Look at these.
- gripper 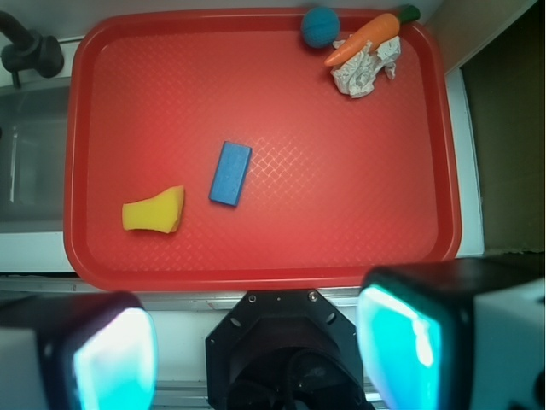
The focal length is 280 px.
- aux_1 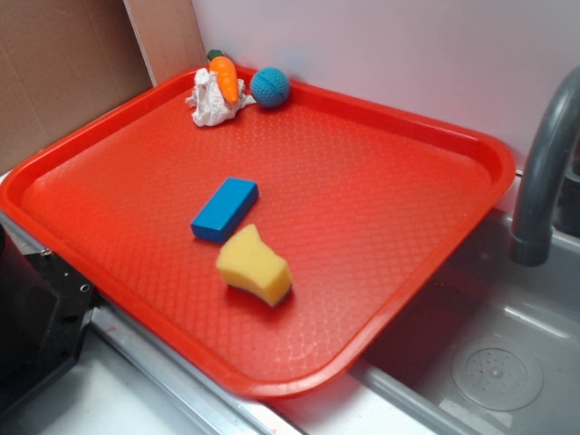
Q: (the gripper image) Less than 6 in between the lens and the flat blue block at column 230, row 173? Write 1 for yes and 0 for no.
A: 0
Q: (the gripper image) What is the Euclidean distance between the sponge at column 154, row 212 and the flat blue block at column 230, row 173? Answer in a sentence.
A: My estimate is 3.2 in.
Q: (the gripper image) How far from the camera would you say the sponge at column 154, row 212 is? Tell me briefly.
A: Around 10.4 in.
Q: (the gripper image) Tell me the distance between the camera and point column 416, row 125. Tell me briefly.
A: Roughly 12.0 in.
